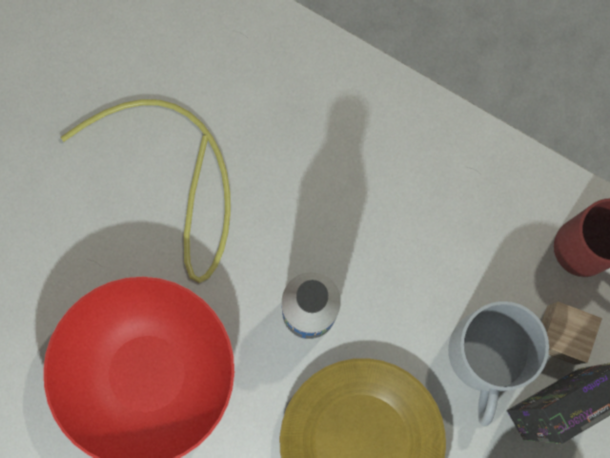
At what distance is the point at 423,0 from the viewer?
2.096m

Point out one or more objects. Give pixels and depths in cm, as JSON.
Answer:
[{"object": "mug", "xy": [606, 239], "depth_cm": 121.4}, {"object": "cube", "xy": [570, 332], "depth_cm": 115.1}, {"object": "bottle", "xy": [310, 305], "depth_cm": 103.3}, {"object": "bowl", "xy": [138, 370], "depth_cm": 118.3}]

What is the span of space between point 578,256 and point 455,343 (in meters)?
0.154

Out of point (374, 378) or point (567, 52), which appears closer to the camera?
point (374, 378)

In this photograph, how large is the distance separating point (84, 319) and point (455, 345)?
383mm

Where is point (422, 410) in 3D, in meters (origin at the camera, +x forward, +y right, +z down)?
(1.168, 0.123, 0.190)

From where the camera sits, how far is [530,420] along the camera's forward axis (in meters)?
1.092

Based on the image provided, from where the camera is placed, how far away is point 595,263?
1.124m

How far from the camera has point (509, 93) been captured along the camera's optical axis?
2069 mm

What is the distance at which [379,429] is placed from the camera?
3.860 ft

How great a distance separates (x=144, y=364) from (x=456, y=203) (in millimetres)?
378

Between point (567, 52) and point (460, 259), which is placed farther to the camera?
point (567, 52)

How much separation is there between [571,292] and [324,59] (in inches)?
14.70

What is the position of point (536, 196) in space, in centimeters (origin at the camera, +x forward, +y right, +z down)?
(122.5, 25.4, -3.6)

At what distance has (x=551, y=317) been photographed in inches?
45.64

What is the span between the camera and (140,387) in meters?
1.180

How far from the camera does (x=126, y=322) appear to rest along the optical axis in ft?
3.887
